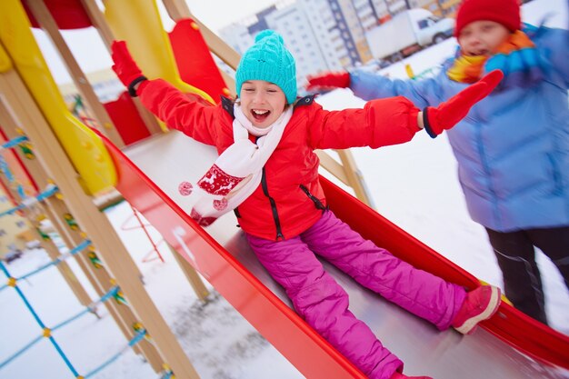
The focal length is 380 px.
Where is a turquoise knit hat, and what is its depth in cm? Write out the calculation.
Pixel: (268, 64)
Opposite edges: (251, 46), (295, 99)
Span in the image = √((295 - 251)² + (99 - 46)²) = 69 px
Physical span ≈ 19.7 cm
Depth = focal length · physical span / span in the image = 380 · 19.7 / 69 = 108.5 cm
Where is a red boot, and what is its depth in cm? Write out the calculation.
Pixel: (477, 308)
Opposite edges: (456, 329), (497, 287)
Span in the image = √((497 - 456)² + (329 - 287)²) = 59 px
Physical span ≈ 16.9 cm
Depth = focal length · physical span / span in the image = 380 · 16.9 / 59 = 108.8 cm
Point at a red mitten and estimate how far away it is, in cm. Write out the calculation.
Pixel: (458, 104)
Opposite edges: (425, 129), (502, 73)
Span in the image = √((502 - 425)² + (129 - 73)²) = 95 px
Physical span ≈ 21.9 cm
Depth = focal length · physical span / span in the image = 380 · 21.9 / 95 = 87.6 cm
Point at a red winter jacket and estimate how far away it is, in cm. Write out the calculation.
Pixel: (294, 150)
Opposite edges: (144, 104), (408, 139)
Span in the image = √((408 - 144)² + (139 - 104)²) = 266 px
Physical span ≈ 81.3 cm
Depth = focal length · physical span / span in the image = 380 · 81.3 / 266 = 116.1 cm
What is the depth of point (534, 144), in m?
1.032
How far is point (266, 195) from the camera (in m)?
1.157
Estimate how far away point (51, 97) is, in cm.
125.2
